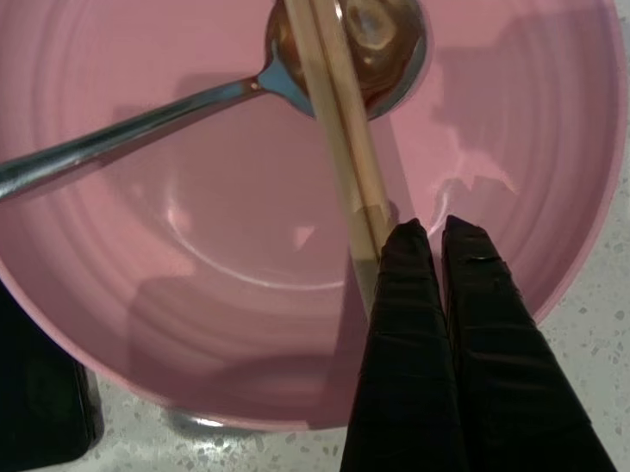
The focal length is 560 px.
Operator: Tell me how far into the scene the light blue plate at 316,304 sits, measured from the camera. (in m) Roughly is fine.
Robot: This photo doesn't show any light blue plate.
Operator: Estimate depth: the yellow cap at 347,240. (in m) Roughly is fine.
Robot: The camera can't see the yellow cap from here.
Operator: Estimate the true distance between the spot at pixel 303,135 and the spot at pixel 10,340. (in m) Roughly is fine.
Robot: approx. 0.12 metres
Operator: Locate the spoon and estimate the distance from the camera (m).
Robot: 96,139, 0.18 metres
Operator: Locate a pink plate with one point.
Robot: 96,295
